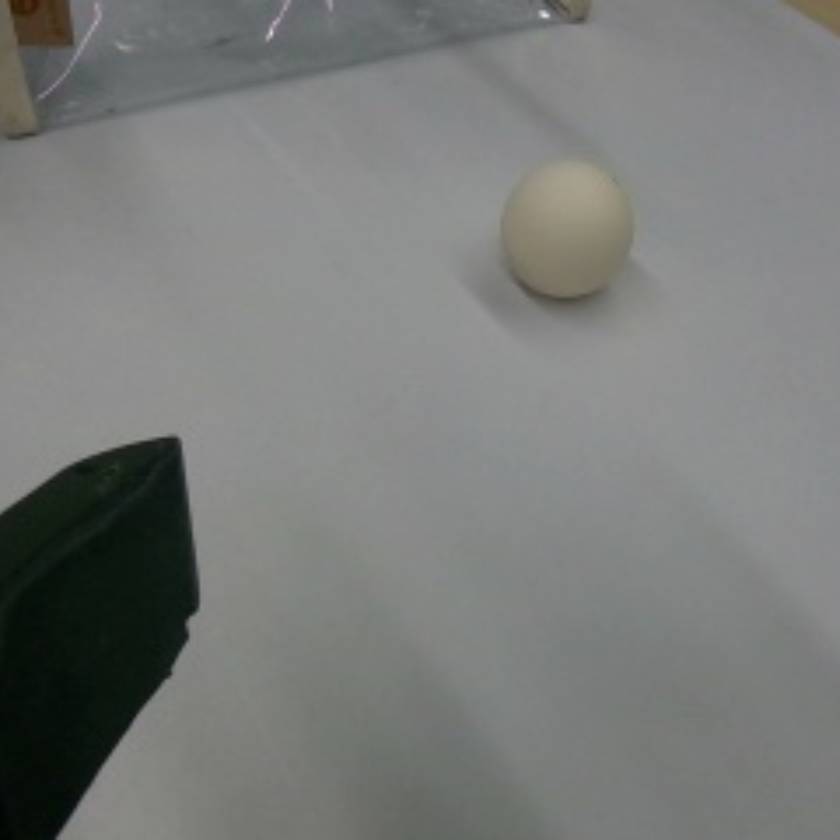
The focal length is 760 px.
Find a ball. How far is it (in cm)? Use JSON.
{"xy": [565, 225], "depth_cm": 21.3}
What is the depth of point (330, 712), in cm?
15.5
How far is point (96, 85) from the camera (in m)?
0.279
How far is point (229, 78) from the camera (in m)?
0.292
